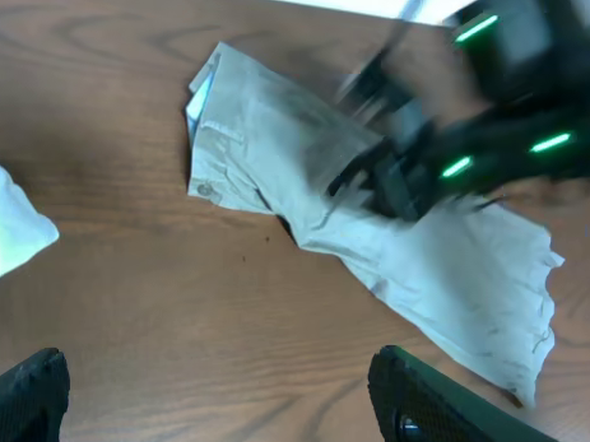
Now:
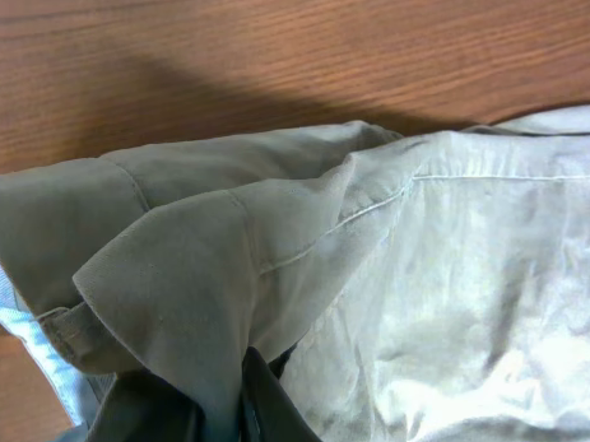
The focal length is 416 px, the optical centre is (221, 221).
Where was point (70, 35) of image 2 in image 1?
[103, 78]
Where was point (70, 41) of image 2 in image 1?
[102, 81]
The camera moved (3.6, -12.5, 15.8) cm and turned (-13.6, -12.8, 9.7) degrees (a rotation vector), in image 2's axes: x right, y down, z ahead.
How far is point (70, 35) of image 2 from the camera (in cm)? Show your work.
In image 1: (103, 78)
Lens distortion: small
With the camera's turn undone = (103, 78) rotated by (13.6, 12.8, -9.7) degrees = (159, -18)
Parallax in x = 159 - 70 = 89 px
Pixels from centre = 159 - 221 = -62 px
Depth = (focal length * move right - pixels from centre * move ahead) / parallax = (416 * 3.6 - (-62) * 15.8) / 89 = (1497.6 - (-979.6)) / 89 = 2477.2 / 89 = 27.8 cm
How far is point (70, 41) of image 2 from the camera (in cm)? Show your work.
In image 1: (102, 81)
Lens distortion: small
With the camera's turn undone = (102, 81) rotated by (13.6, 12.8, -9.7) degrees = (159, -14)
Parallax in x = 159 - 70 = 89 px
Pixels from centre = 159 - 221 = -62 px
Depth = (focal length * move right - pixels from centre * move ahead) / parallax = (416 * 3.6 - (-62) * 15.8) / 89 = (1497.6 - (-979.6)) / 89 = 2477.2 / 89 = 27.8 cm
